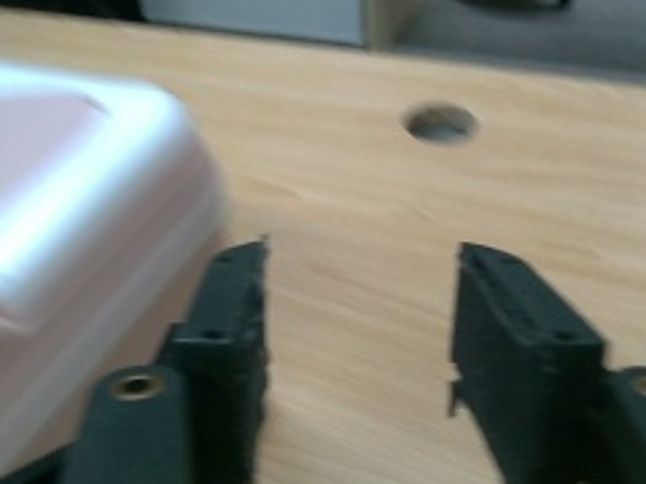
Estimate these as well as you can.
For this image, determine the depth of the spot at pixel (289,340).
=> about 292 mm
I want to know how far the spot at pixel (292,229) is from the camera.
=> about 348 mm
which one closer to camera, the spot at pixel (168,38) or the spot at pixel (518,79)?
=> the spot at pixel (518,79)
